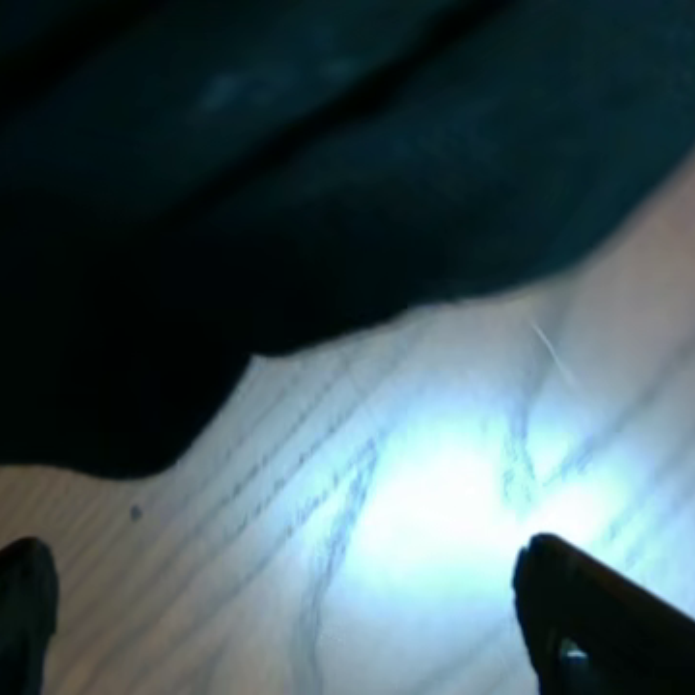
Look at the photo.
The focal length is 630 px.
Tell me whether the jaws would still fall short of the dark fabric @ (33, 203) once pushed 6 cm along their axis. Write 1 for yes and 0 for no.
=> 1
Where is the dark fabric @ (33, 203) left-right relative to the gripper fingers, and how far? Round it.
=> 7 cm to the left.
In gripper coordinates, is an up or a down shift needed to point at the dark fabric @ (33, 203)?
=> Up.
